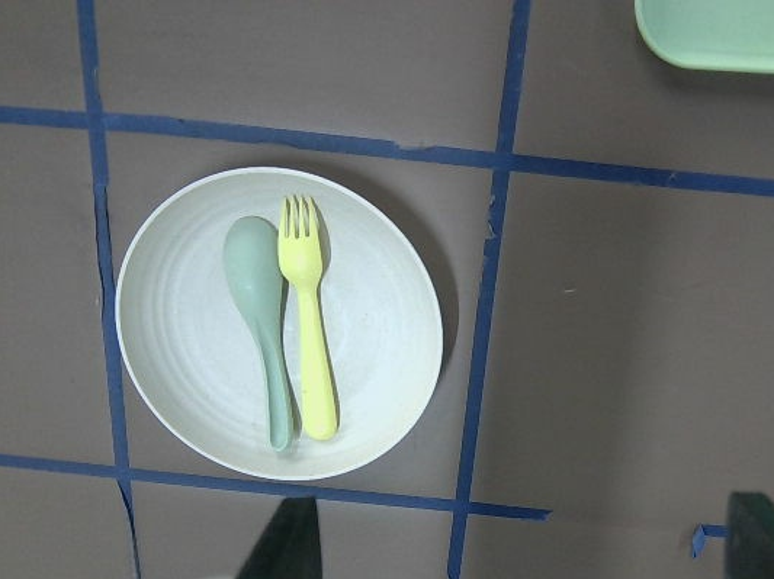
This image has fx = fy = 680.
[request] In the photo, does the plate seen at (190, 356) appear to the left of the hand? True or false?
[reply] True.
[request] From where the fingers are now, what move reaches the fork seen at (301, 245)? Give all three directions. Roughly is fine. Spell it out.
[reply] Twelve centimetres to the left, then five centimetres up, then twenty-six centimetres forward.
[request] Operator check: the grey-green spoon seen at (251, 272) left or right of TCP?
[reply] Left.
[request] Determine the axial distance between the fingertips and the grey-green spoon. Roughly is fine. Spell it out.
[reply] Twenty-six centimetres.
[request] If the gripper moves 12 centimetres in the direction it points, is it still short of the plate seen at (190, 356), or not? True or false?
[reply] True.
